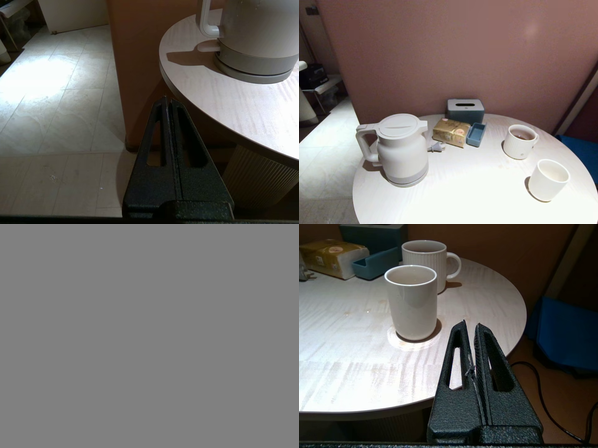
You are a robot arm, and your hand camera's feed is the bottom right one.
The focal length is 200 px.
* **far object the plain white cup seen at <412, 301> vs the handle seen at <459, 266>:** handle
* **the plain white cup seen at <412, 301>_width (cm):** 6.7
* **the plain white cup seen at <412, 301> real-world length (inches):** 4.5
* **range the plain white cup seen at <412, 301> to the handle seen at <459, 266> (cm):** 22.7
